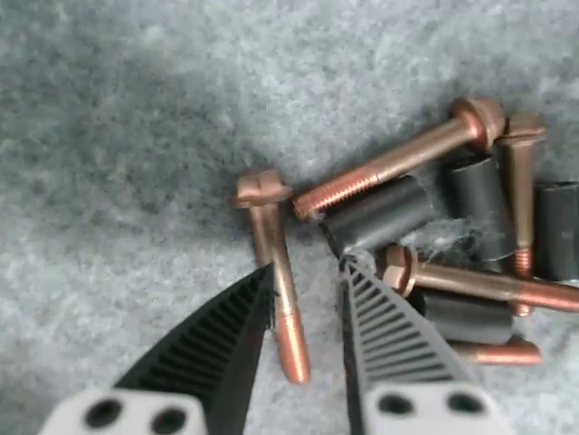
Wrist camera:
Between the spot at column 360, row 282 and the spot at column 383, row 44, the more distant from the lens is the spot at column 383, row 44.
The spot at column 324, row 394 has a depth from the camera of 14.9 cm.
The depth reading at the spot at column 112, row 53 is 12.6 cm.
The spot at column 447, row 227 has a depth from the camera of 13.9 cm.
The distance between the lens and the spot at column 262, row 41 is 13.3 cm.
